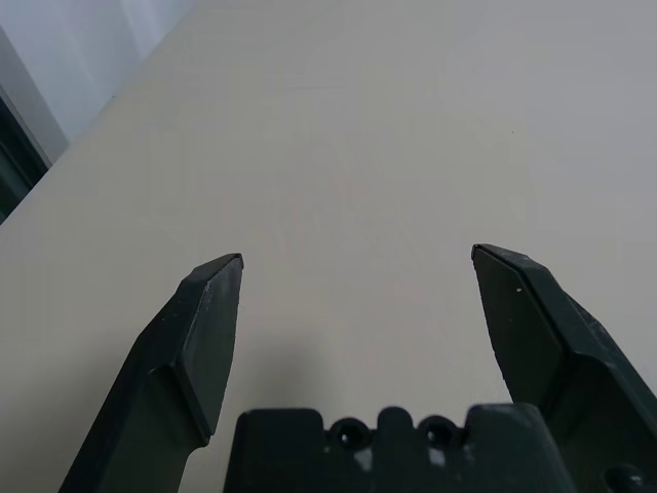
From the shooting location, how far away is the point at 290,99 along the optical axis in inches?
14.76

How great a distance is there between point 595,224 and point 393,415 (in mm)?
264

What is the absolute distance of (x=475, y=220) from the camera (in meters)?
0.27

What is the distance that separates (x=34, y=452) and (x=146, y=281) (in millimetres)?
96

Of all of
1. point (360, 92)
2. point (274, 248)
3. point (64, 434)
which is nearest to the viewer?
point (64, 434)

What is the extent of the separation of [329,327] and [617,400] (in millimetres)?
157

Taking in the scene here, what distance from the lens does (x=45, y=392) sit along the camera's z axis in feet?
0.63

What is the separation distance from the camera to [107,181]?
302 mm

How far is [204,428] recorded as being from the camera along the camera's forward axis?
0.287ft

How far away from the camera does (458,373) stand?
0.639ft

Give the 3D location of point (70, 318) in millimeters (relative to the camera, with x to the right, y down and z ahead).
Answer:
(-144, 39, 223)

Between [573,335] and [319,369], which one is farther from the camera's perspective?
[319,369]

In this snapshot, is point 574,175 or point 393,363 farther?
point 574,175

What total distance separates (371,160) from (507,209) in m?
0.10

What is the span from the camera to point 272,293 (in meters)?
0.23

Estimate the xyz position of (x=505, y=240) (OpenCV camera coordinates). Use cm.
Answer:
(11.1, -0.5, 25.4)

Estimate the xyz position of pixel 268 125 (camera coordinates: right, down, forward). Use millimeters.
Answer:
(-52, -105, 346)

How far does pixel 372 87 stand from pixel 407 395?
29.8 cm

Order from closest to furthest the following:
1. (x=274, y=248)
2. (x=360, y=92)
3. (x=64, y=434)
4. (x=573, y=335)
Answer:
(x=573, y=335) → (x=64, y=434) → (x=274, y=248) → (x=360, y=92)

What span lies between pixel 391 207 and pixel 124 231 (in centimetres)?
17.9

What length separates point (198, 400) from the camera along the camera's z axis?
0.08m

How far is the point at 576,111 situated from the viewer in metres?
0.35

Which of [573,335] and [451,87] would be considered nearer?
[573,335]
